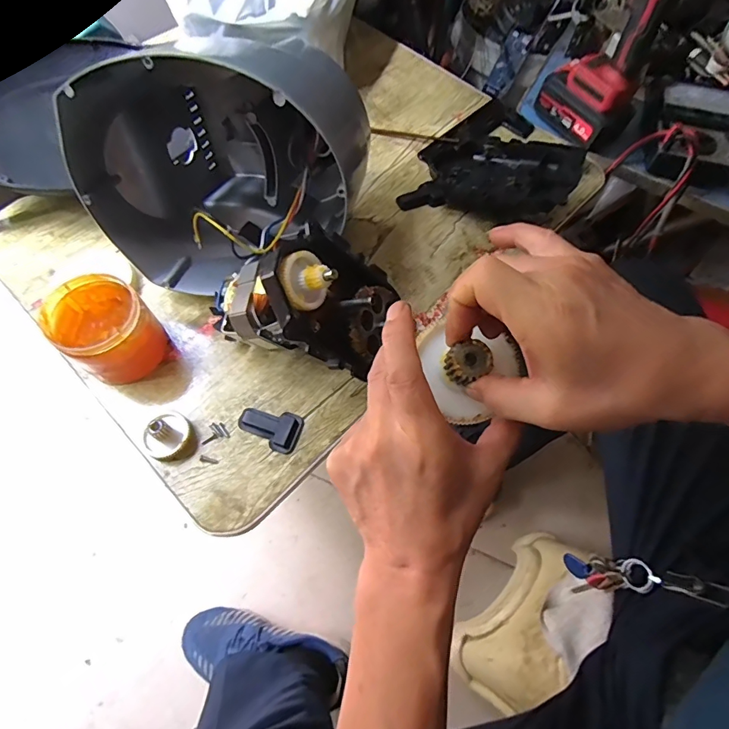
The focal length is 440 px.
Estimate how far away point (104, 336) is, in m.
0.387
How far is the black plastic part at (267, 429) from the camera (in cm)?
42.1
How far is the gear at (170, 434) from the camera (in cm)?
39.8
